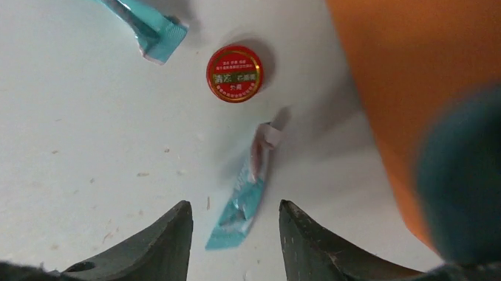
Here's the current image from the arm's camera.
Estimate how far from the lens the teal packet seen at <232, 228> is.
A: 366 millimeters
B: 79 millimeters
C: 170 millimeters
C
